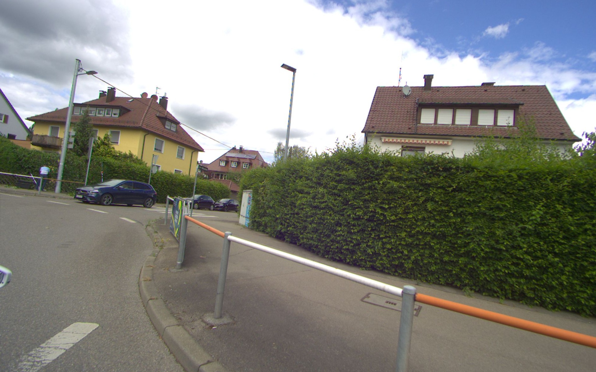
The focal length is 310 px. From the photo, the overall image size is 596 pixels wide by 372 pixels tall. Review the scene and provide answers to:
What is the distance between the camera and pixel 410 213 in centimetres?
646

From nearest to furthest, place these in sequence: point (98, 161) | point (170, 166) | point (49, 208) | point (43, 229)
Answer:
1. point (43, 229)
2. point (49, 208)
3. point (98, 161)
4. point (170, 166)

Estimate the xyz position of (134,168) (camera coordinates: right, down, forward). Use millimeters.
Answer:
(-13129, -1961, 24353)

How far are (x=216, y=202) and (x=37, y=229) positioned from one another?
24.1 metres

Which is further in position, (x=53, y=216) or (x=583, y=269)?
(x=53, y=216)

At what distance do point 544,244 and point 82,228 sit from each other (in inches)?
426

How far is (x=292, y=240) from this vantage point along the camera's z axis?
9.41 m

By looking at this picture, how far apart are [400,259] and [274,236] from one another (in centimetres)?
479

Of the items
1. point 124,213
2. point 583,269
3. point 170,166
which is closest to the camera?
point 583,269

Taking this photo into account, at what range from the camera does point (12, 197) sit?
14782 millimetres

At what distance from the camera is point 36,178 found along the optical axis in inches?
781

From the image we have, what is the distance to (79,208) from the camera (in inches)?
551

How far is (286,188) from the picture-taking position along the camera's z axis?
982cm

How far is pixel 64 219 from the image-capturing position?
9.95 m

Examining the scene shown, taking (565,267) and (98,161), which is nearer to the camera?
(565,267)

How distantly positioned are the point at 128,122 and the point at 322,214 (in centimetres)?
3207

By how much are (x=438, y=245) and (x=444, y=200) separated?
888mm

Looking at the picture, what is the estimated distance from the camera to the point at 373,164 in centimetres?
693

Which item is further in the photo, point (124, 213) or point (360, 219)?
point (124, 213)

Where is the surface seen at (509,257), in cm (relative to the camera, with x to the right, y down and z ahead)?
(383, 111, 558)

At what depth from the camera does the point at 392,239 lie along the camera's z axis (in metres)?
6.56

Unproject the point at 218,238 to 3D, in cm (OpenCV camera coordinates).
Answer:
(-230, 122, 878)

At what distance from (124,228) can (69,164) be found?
1534cm
